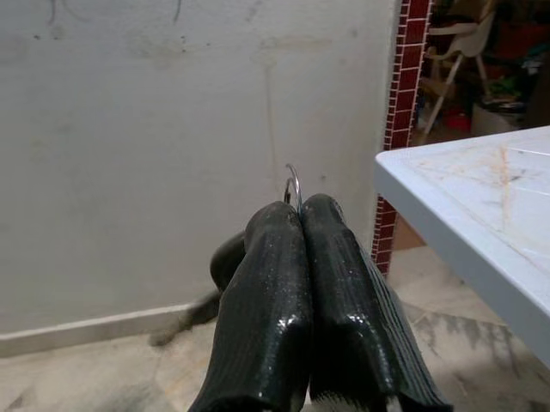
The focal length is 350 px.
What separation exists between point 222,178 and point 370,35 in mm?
491

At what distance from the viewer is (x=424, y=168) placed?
17.30 inches

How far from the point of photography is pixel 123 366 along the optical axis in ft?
3.340

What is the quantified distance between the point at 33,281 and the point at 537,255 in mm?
1123

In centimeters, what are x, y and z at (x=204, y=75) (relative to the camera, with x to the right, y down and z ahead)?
(-16.2, -30.1, 80.0)

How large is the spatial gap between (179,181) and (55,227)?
0.345 m

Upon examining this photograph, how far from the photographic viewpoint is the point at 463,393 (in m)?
0.884

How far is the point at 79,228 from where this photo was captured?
0.907 m

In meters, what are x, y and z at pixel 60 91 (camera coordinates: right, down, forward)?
(-0.493, -0.263, 0.796)

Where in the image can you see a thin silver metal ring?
(294, 184)

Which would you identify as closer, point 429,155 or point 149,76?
point 429,155

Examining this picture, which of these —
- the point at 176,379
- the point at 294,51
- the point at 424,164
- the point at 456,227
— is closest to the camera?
the point at 456,227

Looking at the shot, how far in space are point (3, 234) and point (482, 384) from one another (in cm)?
129.8

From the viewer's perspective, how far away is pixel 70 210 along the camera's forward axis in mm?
885

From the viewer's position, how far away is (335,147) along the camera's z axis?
889mm

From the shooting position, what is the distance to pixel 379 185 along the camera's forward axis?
18.12 inches

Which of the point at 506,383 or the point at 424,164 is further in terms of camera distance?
the point at 506,383

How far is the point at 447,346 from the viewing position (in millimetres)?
995
